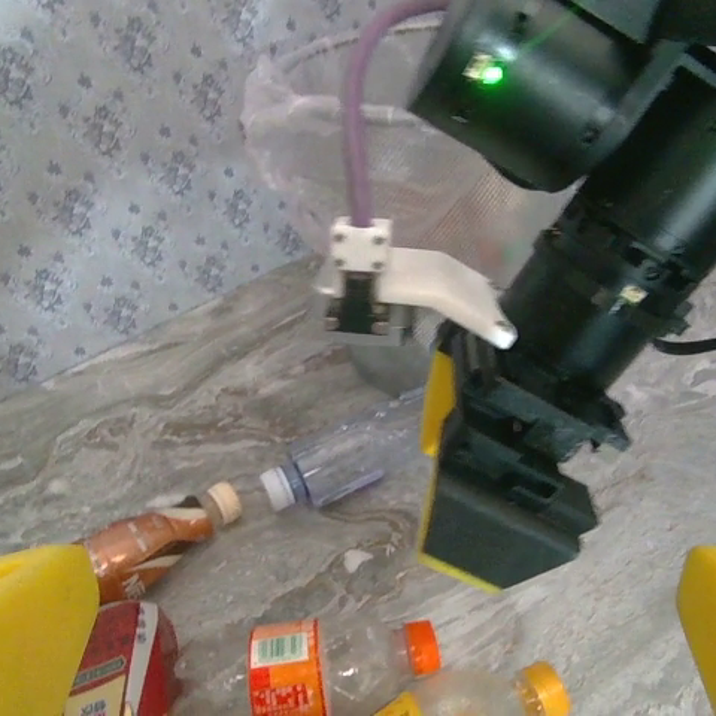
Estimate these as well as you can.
If a card slides sideways across the lens and the orange bottle at 133,552 is still visible after the white cap at 275,481 is hidden, which side did the card come from, right or left? Format: JSON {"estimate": "right"}
Sweeping the orange bottle at 133,552 farther from the white cap at 275,481: fingers go on which side of the orange bottle at 133,552, right or left, in the camera view? Format: JSON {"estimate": "right"}
